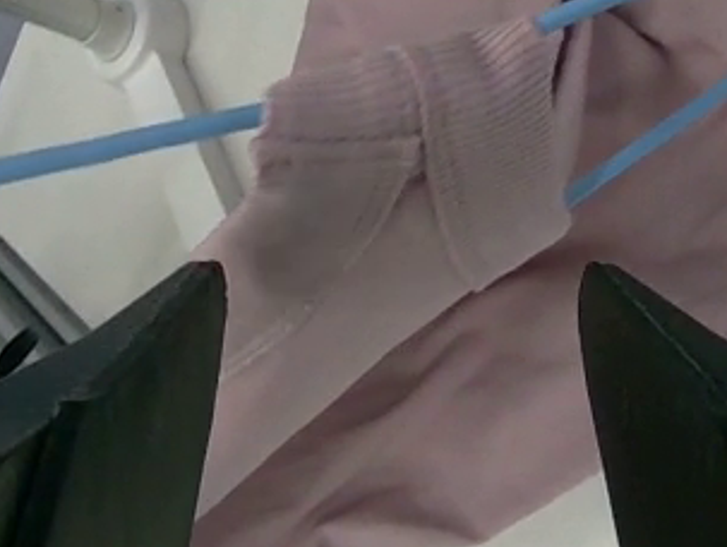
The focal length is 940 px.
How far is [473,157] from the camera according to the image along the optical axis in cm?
16.9

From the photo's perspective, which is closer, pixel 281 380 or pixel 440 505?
pixel 281 380

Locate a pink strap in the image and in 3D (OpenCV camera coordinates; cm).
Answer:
(413, 145), at (0.9, -2.2, 16.3)

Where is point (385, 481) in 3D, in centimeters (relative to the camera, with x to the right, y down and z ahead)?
(0.8, 7.6, 36.0)

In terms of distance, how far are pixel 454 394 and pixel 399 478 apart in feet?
0.138

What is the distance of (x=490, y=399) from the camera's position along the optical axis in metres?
0.331

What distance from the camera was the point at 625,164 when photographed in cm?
30.1

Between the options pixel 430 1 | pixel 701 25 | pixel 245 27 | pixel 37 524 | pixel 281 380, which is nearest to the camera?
pixel 37 524

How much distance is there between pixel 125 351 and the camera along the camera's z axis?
109mm

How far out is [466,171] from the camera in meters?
0.170

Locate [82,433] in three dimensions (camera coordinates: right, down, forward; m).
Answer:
(-0.026, 0.015, 0.092)

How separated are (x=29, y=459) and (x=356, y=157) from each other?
0.297 feet

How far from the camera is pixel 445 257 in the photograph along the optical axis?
0.597 feet

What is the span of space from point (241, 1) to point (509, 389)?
270 millimetres

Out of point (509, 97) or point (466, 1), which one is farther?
point (466, 1)

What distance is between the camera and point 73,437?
0.294 ft

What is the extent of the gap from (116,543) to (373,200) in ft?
0.265

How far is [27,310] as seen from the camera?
0.595 metres
